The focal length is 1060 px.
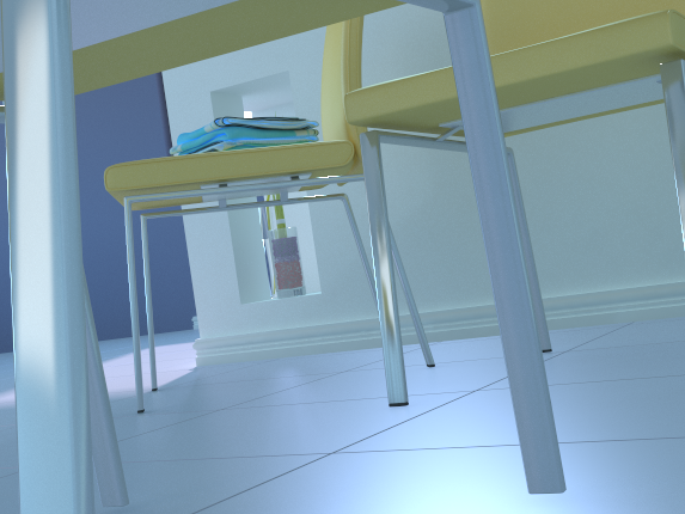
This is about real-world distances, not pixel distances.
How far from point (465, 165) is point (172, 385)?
0.72m

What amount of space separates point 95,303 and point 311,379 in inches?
158

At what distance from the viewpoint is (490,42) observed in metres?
1.57

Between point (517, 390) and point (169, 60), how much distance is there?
13.5 inches

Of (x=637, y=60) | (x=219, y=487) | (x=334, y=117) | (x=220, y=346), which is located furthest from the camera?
(x=220, y=346)

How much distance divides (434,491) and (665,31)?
0.55 m

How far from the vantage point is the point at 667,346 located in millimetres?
1487

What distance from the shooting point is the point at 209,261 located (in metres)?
2.44

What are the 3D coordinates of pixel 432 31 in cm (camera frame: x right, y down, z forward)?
(18, -45, 214)

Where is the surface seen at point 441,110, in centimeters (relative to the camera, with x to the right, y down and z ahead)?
(12, -17, 125)

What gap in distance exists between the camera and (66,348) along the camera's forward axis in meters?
0.31

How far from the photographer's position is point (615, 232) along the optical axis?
1983 millimetres

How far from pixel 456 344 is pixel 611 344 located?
0.45m

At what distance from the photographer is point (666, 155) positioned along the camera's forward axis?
1931 mm

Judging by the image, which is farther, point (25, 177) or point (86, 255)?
point (86, 255)

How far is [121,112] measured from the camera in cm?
538

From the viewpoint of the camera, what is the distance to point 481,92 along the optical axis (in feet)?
2.21

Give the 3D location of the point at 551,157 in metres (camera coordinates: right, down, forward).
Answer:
(0.40, -0.19, 2.03)

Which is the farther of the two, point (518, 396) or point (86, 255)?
point (86, 255)

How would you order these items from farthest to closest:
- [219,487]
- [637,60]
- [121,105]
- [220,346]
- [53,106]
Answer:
[121,105]
[220,346]
[637,60]
[219,487]
[53,106]

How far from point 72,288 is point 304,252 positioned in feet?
7.94

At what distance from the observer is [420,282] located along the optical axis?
2185 millimetres

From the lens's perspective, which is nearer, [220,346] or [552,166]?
[552,166]
